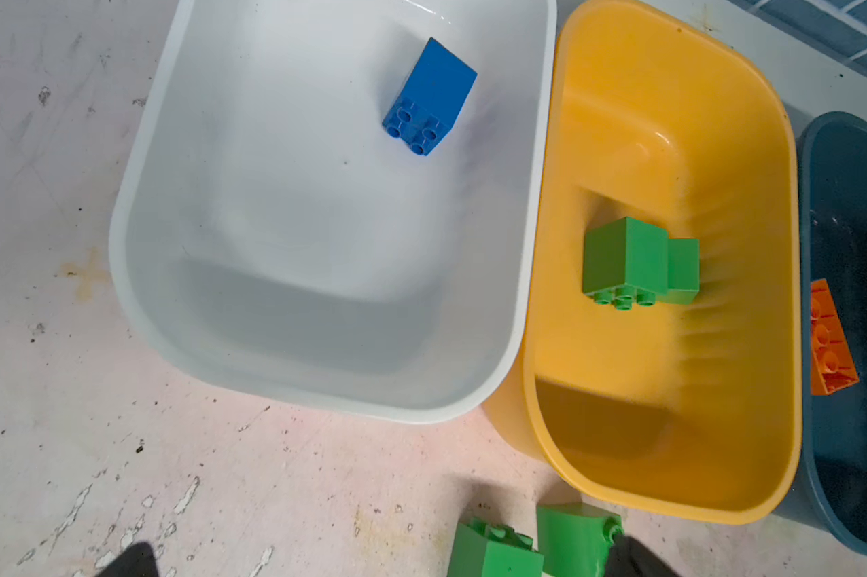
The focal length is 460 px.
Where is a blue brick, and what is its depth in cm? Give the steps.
Pixel: (421, 115)
Edge pixels: (404, 85), (458, 114)
Size in the image = √((458 - 404)² + (114 - 85)²) = 61 px
Actual size ≈ 3.1 cm
Depth = focal length × actual size / size in the image = 460 × 3.1 / 61 = 23.4 cm
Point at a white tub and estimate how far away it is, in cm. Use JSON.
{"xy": [322, 262], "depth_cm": 23.7}
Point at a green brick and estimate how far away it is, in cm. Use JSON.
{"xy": [625, 248], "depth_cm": 25.5}
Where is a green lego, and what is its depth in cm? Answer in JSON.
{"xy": [494, 573], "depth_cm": 20.9}
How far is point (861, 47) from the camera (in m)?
0.44
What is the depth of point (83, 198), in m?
0.21
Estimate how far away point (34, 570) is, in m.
0.18
